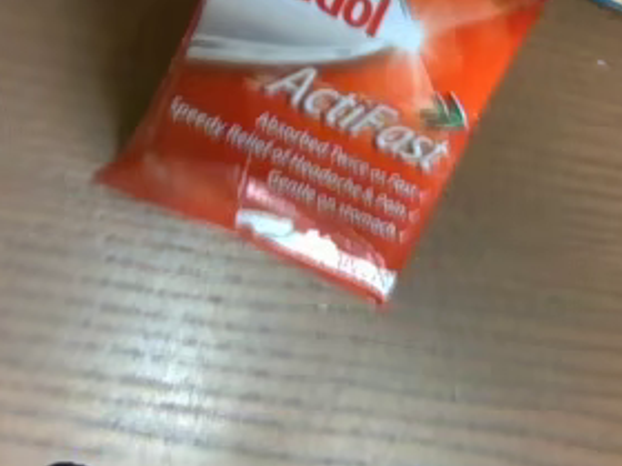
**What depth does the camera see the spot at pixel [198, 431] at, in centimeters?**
20.7 centimetres

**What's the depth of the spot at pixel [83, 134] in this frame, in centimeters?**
18.8 centimetres

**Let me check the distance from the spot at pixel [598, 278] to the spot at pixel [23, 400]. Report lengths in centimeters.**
16.3 centimetres

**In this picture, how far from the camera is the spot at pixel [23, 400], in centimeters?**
20.2 centimetres

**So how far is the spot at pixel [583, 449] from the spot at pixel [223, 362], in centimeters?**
11.5 centimetres

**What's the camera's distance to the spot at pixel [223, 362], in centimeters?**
20.3 centimetres

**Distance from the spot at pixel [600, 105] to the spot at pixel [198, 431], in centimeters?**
14.5 centimetres

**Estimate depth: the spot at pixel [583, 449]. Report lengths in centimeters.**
21.7 centimetres

